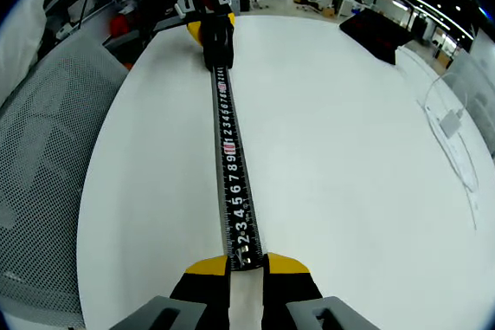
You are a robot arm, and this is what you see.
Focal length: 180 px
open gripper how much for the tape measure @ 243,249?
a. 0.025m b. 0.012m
a

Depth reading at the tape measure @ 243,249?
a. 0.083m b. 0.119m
b

